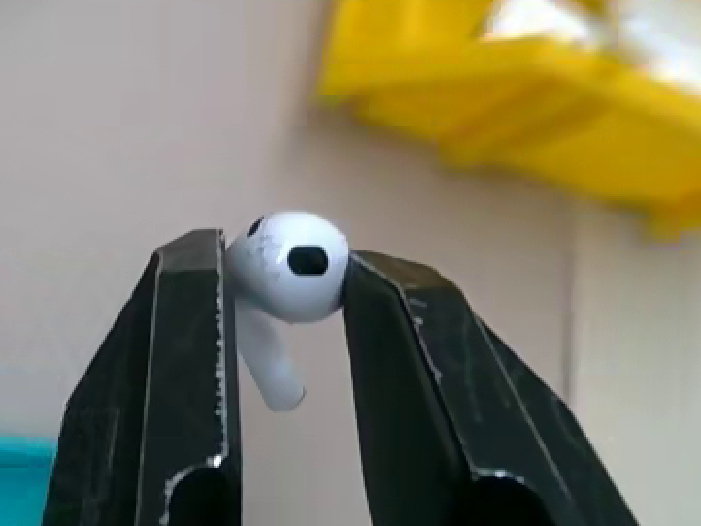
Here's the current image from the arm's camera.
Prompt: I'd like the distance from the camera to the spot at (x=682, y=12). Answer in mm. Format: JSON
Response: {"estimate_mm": 257}

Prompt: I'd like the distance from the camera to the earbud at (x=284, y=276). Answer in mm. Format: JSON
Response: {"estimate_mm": 97}

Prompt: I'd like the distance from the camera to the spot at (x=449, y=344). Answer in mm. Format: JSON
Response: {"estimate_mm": 74}

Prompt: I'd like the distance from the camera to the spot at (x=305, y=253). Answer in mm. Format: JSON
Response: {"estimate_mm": 101}

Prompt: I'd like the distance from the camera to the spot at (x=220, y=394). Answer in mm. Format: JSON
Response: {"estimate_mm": 64}

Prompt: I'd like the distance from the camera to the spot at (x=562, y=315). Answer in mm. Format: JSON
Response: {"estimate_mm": 240}

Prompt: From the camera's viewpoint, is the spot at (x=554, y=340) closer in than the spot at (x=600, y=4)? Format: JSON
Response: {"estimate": true}

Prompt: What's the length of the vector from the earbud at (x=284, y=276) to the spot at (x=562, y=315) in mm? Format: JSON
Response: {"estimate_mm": 160}

